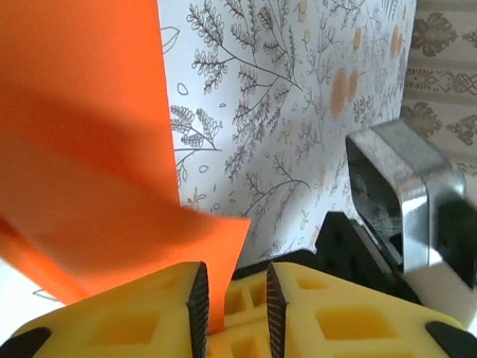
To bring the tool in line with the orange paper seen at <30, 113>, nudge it left.
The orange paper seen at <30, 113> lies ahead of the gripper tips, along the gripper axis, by 1.2 cm.
